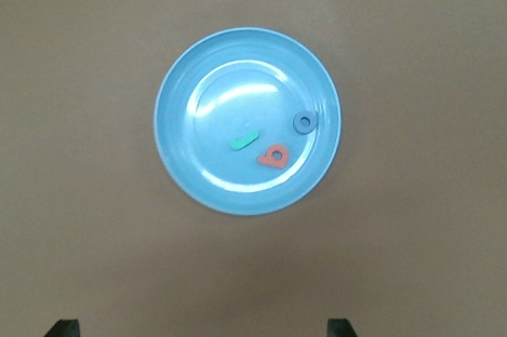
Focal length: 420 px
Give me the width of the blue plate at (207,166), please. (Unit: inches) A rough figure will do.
8
